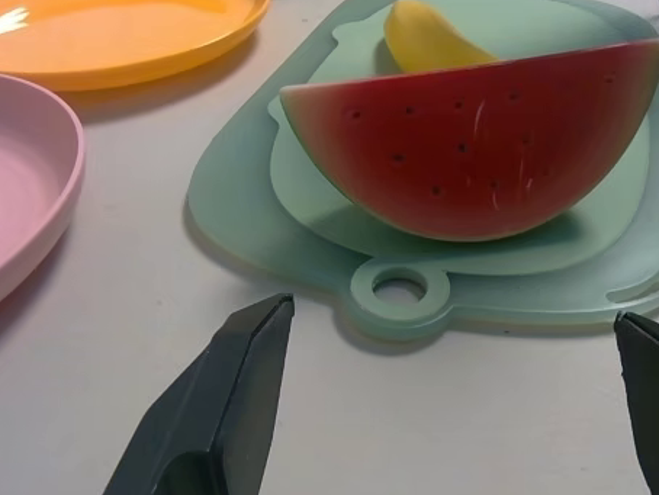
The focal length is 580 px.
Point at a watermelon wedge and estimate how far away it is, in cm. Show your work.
Position in the image: (469, 153)
Opposite edges: (322, 171), (634, 131)
Size in the image = √((634 − 322)² + (171 − 131)²) = 315 px
Physical size ≈ 11.1 cm
Distance = focal length × physical size ÷ size in the image = 580 × 11.1 ÷ 315 = 20.4 cm
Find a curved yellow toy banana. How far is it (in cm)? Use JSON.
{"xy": [424, 44], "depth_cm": 29.8}
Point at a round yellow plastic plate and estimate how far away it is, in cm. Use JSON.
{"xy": [113, 16], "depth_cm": 37.4}
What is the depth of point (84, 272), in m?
0.212
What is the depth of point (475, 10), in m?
0.400
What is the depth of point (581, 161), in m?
0.202
